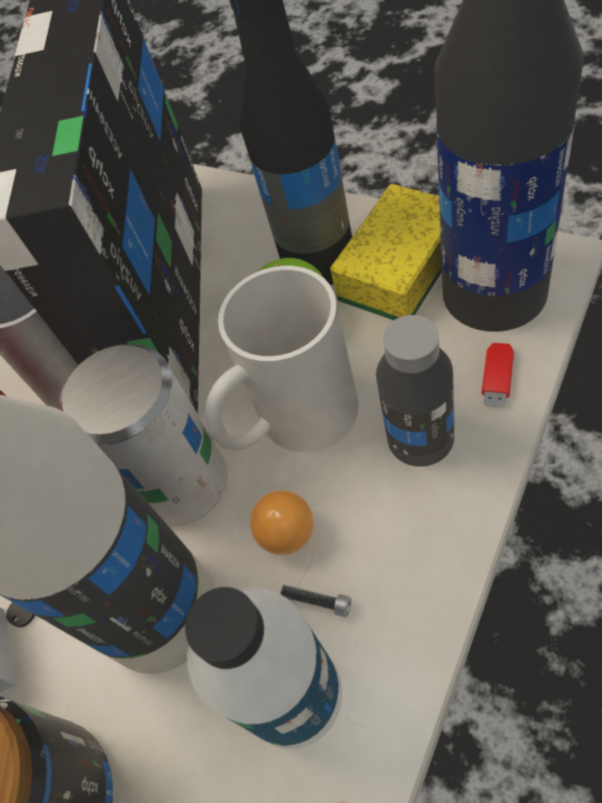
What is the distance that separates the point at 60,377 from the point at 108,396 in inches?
4.91

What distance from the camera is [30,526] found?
27.6cm

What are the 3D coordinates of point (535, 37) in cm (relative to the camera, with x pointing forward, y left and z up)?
(34.7, -11.2, 17.4)

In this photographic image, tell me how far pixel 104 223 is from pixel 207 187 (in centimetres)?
28.1

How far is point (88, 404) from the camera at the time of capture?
0.397m

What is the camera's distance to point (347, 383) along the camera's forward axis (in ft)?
1.526

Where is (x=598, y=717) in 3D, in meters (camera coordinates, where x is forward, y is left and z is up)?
(0.952, -0.390, -0.414)

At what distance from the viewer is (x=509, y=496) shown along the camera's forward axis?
17.82 inches

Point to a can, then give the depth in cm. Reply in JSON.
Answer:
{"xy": [147, 430], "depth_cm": 38.9}

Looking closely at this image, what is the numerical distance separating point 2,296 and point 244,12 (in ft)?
0.818

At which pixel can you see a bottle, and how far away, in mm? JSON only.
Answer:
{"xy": [262, 666], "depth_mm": 303}

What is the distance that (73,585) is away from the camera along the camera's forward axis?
0.311m

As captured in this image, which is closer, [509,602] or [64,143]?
[64,143]

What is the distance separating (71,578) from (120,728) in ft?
0.536

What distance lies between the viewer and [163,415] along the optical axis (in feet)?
1.290

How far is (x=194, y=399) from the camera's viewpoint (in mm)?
524

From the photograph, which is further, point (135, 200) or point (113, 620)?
point (135, 200)

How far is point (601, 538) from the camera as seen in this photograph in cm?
107.3

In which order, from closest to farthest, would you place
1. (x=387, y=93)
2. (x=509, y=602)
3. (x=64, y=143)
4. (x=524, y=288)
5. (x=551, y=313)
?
1. (x=64, y=143)
2. (x=524, y=288)
3. (x=551, y=313)
4. (x=509, y=602)
5. (x=387, y=93)
